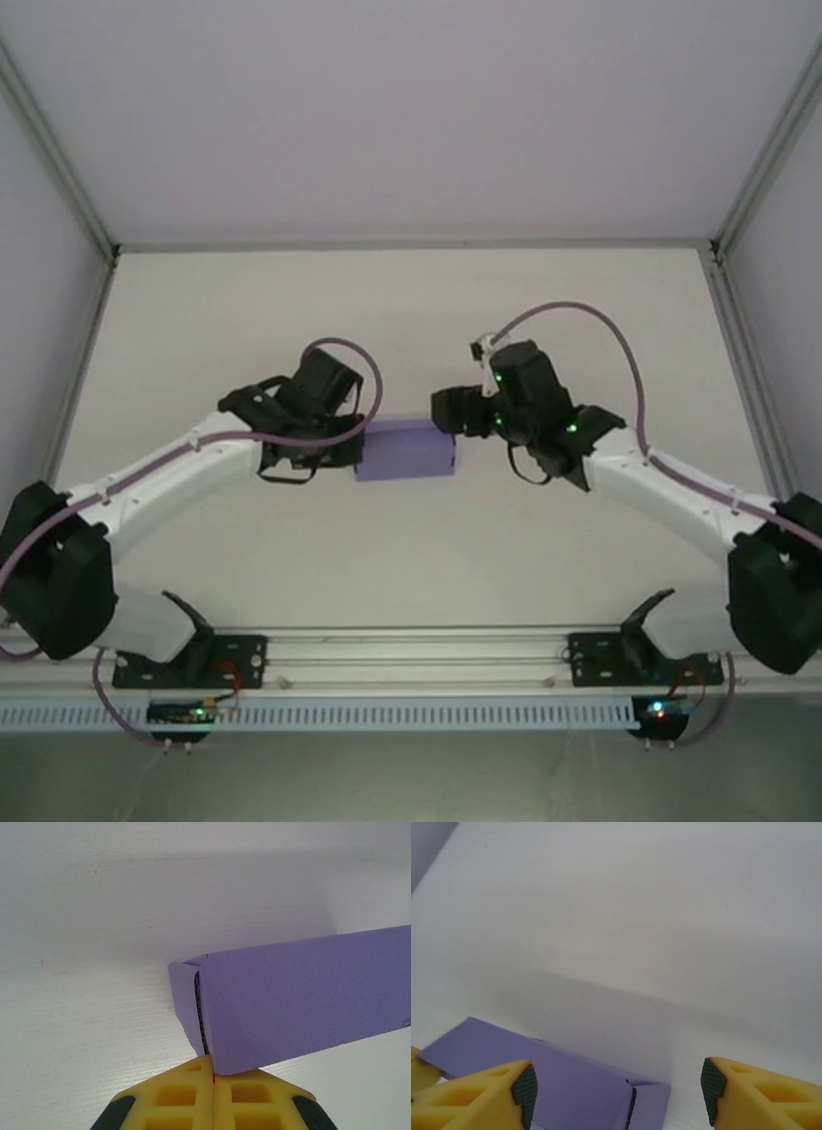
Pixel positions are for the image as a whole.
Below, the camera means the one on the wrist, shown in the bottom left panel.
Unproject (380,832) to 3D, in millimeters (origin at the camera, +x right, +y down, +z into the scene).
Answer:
(161, -131, 227)

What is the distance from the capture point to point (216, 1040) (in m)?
0.073

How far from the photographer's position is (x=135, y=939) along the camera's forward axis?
0.585 feet

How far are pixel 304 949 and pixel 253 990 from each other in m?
0.026

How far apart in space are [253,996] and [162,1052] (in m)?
0.123

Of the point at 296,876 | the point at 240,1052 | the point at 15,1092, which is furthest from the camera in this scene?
the point at 296,876

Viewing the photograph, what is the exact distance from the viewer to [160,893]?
7.13 inches

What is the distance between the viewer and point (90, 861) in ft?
0.552

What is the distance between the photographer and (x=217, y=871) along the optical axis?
0.191 m

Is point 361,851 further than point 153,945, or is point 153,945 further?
point 361,851

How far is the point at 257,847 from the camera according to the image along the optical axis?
0.650ft

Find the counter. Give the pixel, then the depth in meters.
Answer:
(96, 918), 0.171 meters

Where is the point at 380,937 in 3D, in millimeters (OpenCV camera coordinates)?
(72, -16, 102)

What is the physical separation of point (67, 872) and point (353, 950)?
17.3cm

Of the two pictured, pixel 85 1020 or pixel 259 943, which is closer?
pixel 85 1020

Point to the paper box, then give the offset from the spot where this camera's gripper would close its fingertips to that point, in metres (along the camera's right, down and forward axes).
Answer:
(302, 1001), offset (0.031, -0.026, -0.009)

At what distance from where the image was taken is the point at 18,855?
15.7 centimetres

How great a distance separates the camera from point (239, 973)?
8.1 cm

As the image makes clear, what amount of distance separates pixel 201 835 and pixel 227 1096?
0.600 feet
